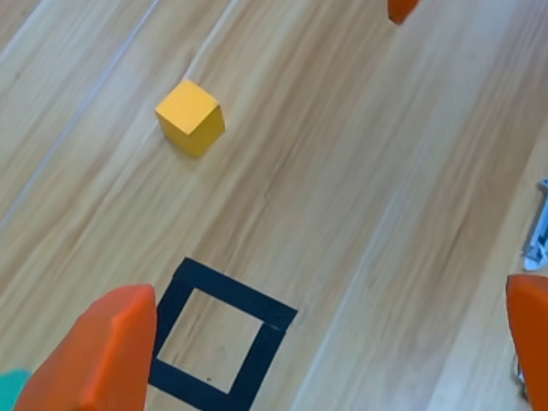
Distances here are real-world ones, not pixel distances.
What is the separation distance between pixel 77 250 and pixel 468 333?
0.321 m

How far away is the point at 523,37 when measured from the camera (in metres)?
0.558

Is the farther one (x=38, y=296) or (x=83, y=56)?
(x=83, y=56)

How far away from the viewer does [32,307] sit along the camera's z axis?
1.557 feet

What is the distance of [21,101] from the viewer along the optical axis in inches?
21.85

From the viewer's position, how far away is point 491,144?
51.4cm

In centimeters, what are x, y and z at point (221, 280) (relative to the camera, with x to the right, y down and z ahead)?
(-4.2, 6.1, 47.6)

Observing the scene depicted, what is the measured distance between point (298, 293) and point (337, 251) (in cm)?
4.8

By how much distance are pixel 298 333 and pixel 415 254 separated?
0.115 meters

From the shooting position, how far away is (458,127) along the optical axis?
0.522 metres

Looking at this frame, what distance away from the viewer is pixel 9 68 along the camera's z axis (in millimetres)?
571

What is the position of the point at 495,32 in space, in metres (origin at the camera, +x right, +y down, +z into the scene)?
(0.206, -0.160, 0.562)

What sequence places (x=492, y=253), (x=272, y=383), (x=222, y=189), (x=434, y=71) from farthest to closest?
1. (x=434, y=71)
2. (x=222, y=189)
3. (x=492, y=253)
4. (x=272, y=383)

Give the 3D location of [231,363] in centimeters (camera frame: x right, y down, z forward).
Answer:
(-3.2, 12.1, 44.8)

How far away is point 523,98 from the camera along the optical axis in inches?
20.89

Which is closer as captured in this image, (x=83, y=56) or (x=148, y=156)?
(x=148, y=156)

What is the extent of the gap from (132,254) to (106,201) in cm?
5.4

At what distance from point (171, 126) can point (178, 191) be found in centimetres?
5.4

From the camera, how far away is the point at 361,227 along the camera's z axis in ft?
1.601

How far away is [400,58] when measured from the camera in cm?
55.5

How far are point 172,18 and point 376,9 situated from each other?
0.193 meters

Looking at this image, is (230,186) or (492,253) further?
(230,186)

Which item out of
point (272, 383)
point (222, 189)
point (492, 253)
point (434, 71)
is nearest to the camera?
point (272, 383)
